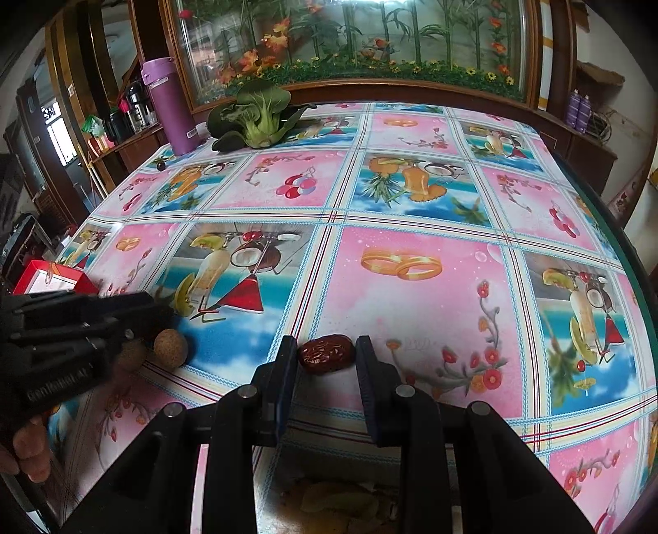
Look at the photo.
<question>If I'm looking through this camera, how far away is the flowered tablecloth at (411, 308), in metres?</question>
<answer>~0.141 m</answer>
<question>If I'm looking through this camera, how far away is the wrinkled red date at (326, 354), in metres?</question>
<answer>~0.115 m</answer>
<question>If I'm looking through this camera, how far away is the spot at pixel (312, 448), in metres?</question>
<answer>~0.099 m</answer>
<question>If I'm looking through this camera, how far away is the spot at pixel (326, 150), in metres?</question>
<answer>~0.292 m</answer>
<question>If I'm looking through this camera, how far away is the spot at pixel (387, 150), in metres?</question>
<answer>~0.277 m</answer>
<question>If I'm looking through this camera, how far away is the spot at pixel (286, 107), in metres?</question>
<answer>~0.312 m</answer>
